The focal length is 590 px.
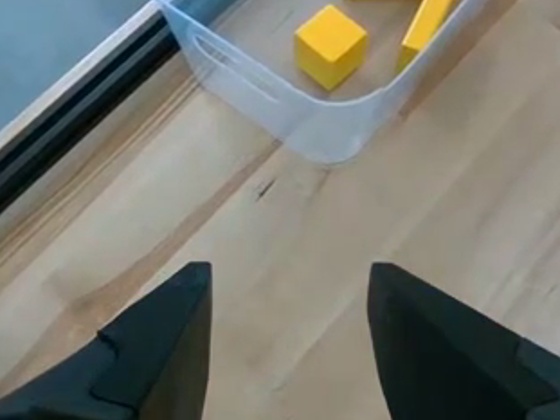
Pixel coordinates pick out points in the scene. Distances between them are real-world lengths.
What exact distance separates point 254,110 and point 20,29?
142.2cm

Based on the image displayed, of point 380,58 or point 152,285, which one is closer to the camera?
point 152,285

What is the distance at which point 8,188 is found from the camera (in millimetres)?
327

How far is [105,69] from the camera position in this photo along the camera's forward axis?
34.4 centimetres

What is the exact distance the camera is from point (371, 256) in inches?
12.36

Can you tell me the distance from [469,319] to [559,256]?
255mm

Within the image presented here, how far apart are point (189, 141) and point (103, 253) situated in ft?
0.269

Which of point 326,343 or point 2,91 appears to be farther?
point 2,91

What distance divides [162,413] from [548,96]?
33.9 cm

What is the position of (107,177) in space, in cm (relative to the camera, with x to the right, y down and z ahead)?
(-10.2, -1.9, 33.6)

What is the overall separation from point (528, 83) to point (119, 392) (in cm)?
34.4

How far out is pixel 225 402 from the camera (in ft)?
0.948

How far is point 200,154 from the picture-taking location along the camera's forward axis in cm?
34.0

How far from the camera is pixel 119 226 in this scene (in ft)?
1.066

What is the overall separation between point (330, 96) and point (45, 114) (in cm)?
16.9

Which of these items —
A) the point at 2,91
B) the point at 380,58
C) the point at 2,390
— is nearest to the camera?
the point at 2,390

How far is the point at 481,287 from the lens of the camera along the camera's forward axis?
0.306 metres

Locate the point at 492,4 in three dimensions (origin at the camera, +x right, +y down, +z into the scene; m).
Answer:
(0.134, -0.130, 0.371)

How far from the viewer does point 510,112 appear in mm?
342

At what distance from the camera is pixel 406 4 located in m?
0.371

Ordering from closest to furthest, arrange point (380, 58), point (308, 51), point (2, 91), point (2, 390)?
1. point (2, 390)
2. point (308, 51)
3. point (380, 58)
4. point (2, 91)

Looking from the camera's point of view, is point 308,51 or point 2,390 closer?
point 2,390

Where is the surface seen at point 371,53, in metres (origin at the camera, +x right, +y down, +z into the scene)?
(0.056, -0.096, 0.359)
